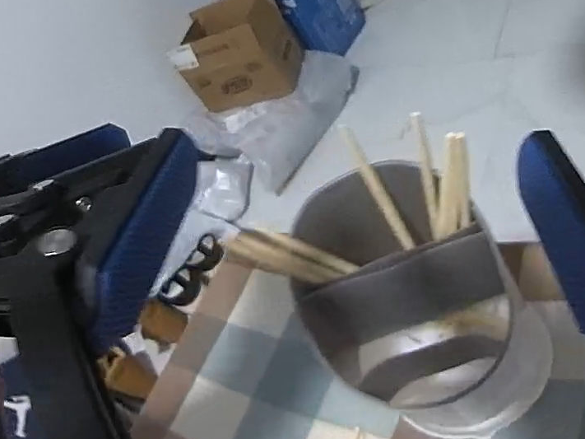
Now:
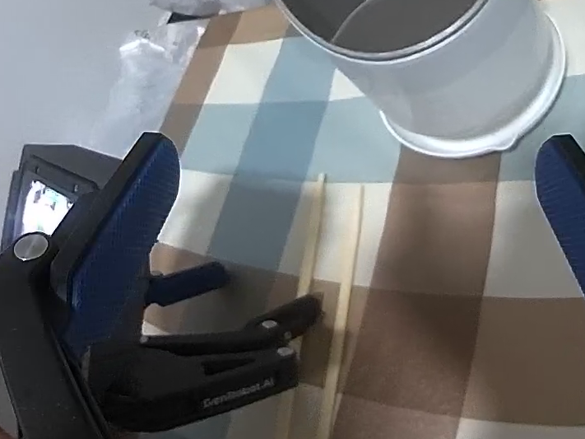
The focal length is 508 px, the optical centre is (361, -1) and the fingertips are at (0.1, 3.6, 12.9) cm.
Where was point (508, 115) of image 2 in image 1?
[491, 415]
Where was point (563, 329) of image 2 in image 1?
out of view
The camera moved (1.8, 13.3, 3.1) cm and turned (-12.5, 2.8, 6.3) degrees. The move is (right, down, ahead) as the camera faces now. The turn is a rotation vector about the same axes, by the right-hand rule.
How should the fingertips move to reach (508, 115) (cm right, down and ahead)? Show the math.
In image 1: (491, 415)
Lens distortion: too large to triangulate
Depth by eye ≈ 24.4 cm
Right of the camera ≈ 7.4 cm
Down from the camera ≈ 5.8 cm
From the fingertips = (right, down, depth) − fingertips = (7.4, 5.8, 24.4) − (0.1, 3.6, 12.9) = (7.3, 2.2, 11.5) cm
Between the fingers? no
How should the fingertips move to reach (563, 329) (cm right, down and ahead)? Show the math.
In image 1: out of view, so can't triangulate
Depth by eye ≈ 17.8 cm
Right of the camera ≈ 9.0 cm
Down from the camera ≈ 14.7 cm
From the fingertips = (right, down, depth) − fingertips = (9.0, 14.7, 17.8) − (0.1, 3.6, 12.9) = (8.9, 11.1, 4.9) cm
Between the fingers? no
